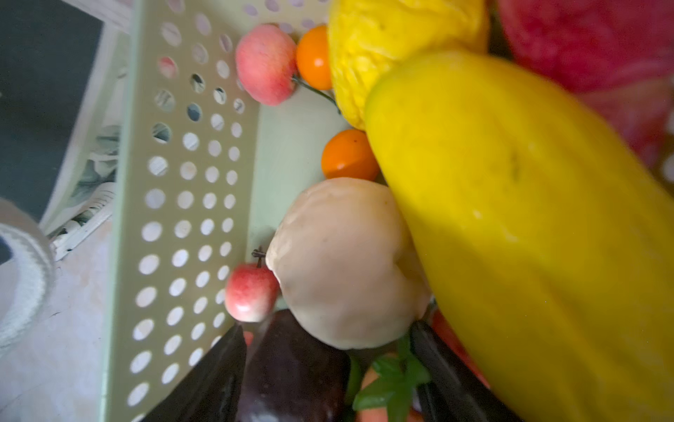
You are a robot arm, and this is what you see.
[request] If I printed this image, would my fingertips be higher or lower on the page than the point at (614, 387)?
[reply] The fingertips are higher in the image.
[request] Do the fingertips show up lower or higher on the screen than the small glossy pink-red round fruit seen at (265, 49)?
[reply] In the photo, the fingertips appear lower than the small glossy pink-red round fruit seen at (265, 49).
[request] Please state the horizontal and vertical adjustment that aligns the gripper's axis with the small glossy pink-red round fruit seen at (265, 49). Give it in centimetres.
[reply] The alignment correction needed for the small glossy pink-red round fruit seen at (265, 49) in the gripper's frame is 3.3 centimetres left and 9.9 centimetres up.
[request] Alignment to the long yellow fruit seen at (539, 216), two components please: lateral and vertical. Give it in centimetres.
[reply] 4.6 centimetres right and 6.2 centimetres up, then it's aligned.
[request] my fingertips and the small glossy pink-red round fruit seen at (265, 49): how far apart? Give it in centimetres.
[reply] Looks like 14.0 centimetres.
